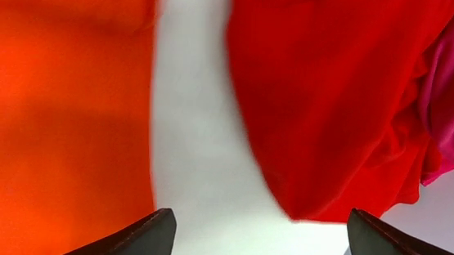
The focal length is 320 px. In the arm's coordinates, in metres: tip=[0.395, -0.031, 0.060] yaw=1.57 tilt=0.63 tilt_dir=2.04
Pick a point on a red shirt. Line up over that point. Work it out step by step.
Red shirt: pixel (343, 98)
Spot straight below the gripper: (208, 162)
Offset right in the image: about 0.056 m
Offset up in the image: about 0.042 m
Image right, in the arm's axes = (cos(yaw), sin(yaw)) = (cos(1.57), sin(1.57)) = (0.001, 1.000)
Image up, in the arm's axes = (-sin(yaw), cos(yaw)) = (-1.000, 0.001)
Move = offset right * image right + offset up * image up = 0.056 * (0.001, 1.000) + 0.042 * (-1.000, 0.001) = (-0.042, 0.056) m
New position = tip + move = (0.395, -0.031) + (-0.042, 0.056) = (0.353, 0.025) m
Distance to move = sqrt((-0.042)^2 + 0.056^2) = 0.070 m
Lined up before the move (within 0.02 m)? 0.070 >= 0.02, so no
